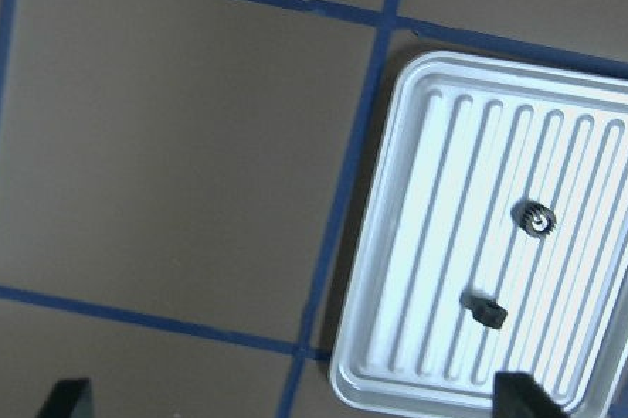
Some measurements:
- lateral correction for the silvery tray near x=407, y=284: Right
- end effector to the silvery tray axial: 0.294 meters
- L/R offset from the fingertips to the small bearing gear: Right 0.185 meters
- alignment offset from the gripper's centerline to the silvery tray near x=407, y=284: Right 0.104 meters, down 0.066 meters
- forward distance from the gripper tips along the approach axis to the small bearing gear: 0.278 meters
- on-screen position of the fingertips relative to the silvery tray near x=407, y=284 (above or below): Below
